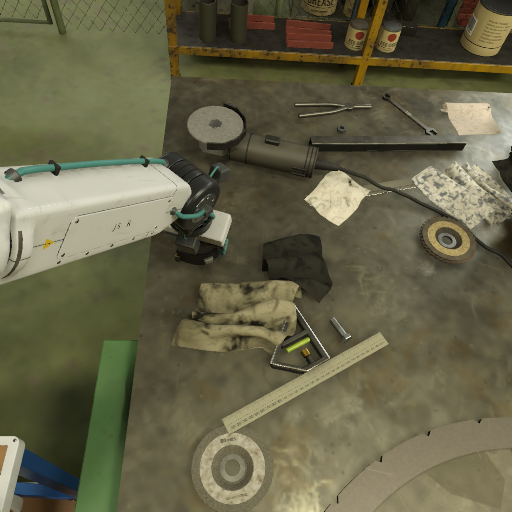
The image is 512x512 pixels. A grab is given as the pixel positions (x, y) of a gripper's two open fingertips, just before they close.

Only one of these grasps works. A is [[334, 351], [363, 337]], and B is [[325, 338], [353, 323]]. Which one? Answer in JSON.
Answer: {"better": "B", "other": "slips"}

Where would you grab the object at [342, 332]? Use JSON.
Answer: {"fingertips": [[330, 334], [347, 325]]}

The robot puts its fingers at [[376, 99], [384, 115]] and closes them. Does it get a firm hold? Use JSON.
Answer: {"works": false, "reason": "misses"}

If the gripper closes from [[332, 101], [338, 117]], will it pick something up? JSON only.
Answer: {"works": true}

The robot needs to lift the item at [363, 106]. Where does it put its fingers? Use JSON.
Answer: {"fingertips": [[324, 99], [337, 120]]}

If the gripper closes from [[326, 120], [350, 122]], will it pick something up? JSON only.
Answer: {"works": false, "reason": "misses"}

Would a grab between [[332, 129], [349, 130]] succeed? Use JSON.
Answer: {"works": true}

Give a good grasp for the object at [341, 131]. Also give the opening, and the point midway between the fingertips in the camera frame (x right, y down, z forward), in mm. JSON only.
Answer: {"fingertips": [[331, 127], [350, 132]], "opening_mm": 47, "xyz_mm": [197, -292, 1052]}

